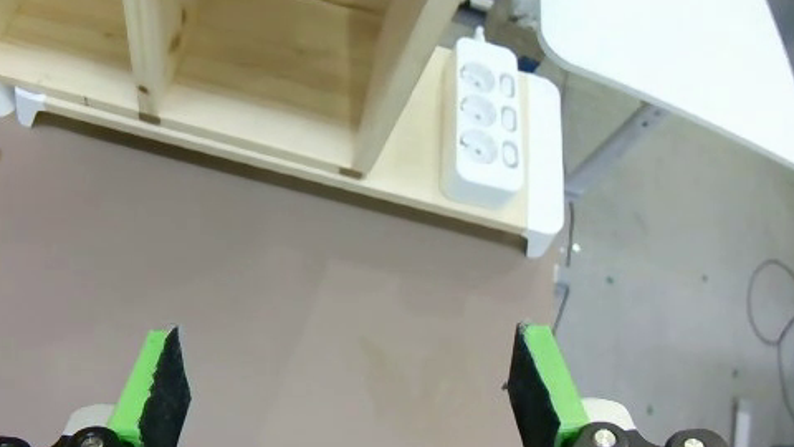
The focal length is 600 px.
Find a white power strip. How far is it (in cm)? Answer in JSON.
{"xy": [482, 85], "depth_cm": 58.2}
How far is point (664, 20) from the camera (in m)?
0.89
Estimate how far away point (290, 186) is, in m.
0.59
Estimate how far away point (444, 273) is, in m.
0.58
